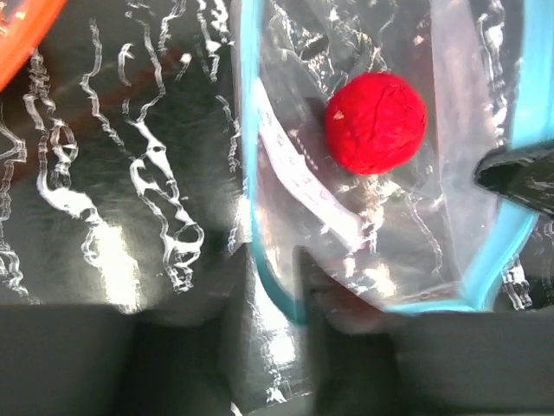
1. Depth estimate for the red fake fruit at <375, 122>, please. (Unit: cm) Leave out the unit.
20.3
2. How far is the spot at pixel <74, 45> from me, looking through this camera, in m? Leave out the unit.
0.213
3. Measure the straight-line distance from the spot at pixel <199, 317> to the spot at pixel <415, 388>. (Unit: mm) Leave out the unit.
47
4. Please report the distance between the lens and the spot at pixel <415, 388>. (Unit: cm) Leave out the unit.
3.4
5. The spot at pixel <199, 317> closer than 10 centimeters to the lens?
yep
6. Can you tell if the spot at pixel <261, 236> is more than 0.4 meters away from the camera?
nope
